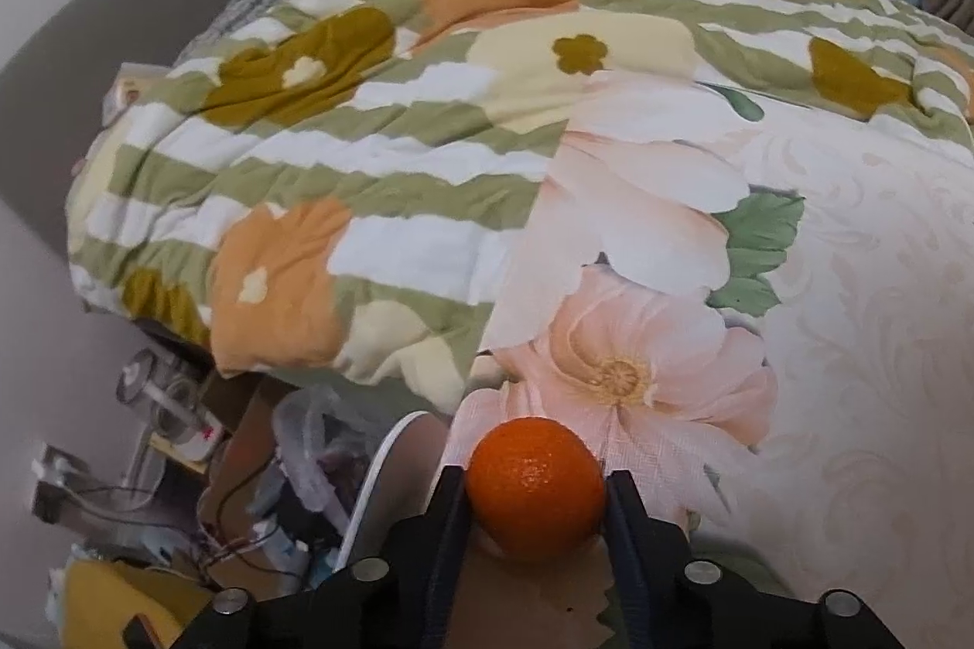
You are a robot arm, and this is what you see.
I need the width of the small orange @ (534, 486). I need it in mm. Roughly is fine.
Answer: 30
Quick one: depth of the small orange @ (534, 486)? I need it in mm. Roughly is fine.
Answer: 100
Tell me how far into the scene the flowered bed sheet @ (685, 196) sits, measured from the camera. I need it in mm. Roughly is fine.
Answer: 170
